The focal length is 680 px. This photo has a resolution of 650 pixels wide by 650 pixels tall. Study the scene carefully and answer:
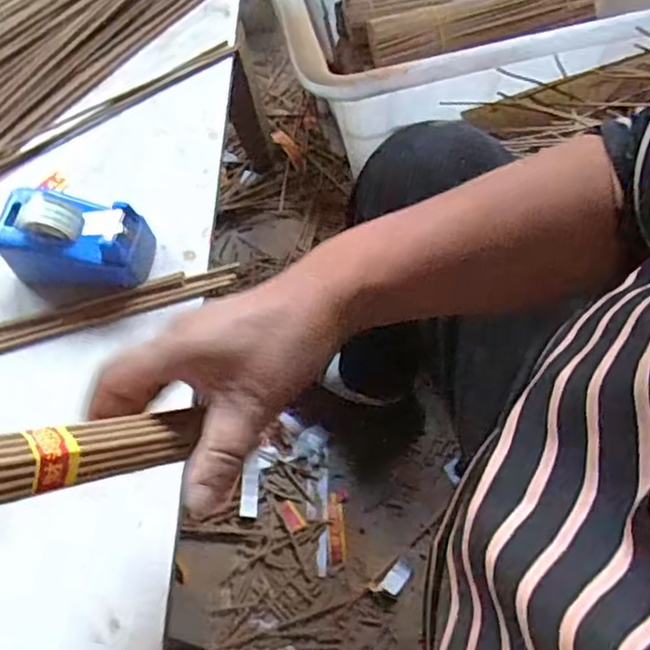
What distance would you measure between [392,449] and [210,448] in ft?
1.95

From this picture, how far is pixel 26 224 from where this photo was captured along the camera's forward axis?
46.7cm

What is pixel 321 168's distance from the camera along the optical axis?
104.1 cm

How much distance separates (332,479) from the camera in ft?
2.84

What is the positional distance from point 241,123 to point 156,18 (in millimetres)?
409

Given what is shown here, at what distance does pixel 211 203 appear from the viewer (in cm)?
52.1

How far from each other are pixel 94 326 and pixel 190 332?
0.706ft

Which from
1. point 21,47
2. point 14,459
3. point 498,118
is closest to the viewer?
point 14,459

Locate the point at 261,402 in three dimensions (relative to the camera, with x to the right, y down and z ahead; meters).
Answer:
(-0.028, 0.034, 0.308)

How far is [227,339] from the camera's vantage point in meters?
0.31

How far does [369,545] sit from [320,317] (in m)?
0.59

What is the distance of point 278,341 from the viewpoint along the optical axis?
0.31 metres

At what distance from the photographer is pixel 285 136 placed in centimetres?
104.3

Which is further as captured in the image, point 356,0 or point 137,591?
point 356,0

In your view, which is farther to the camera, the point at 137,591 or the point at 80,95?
the point at 80,95

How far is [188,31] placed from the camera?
602 millimetres

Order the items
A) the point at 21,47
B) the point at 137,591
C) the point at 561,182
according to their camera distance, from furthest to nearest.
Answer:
the point at 21,47 > the point at 137,591 > the point at 561,182

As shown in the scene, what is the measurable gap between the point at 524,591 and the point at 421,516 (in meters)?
0.63

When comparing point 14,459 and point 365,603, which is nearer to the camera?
point 14,459

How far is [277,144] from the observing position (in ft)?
3.40

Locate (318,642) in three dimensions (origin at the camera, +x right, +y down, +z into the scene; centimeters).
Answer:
(-0.7, 35.1, 79.5)

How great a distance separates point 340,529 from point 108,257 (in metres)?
0.50

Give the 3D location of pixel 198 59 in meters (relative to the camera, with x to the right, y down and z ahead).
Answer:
(-0.113, -0.238, 0.593)
